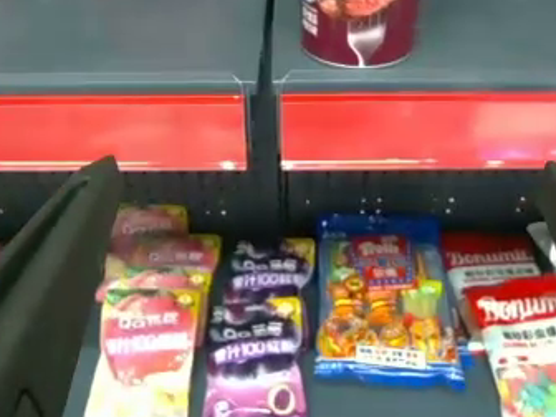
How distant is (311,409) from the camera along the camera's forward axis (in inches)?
22.38

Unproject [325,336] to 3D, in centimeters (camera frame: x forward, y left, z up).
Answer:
(60.1, -5.4, -14.5)

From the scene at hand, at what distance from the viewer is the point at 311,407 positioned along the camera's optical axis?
57.0 centimetres

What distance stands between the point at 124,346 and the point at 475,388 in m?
0.389

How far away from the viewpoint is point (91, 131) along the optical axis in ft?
0.915

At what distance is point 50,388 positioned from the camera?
0.088m

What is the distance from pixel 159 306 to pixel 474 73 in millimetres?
463

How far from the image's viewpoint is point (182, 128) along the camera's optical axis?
27.2cm

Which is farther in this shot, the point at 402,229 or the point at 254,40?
the point at 402,229

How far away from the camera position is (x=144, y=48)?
1.002 ft

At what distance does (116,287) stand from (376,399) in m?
0.330

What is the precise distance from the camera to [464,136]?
26.9 centimetres

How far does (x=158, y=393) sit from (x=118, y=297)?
0.416ft

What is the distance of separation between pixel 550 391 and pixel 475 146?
414 millimetres

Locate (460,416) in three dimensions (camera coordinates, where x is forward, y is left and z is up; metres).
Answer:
(0.560, -0.194, -0.220)

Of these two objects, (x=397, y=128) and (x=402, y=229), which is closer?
(x=397, y=128)

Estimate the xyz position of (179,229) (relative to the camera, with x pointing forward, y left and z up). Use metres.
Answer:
(0.737, 0.134, -0.029)

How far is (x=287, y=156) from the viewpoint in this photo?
10.97 inches

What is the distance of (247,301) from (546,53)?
1.512 feet

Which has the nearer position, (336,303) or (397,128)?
(397,128)

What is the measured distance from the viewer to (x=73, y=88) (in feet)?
0.895
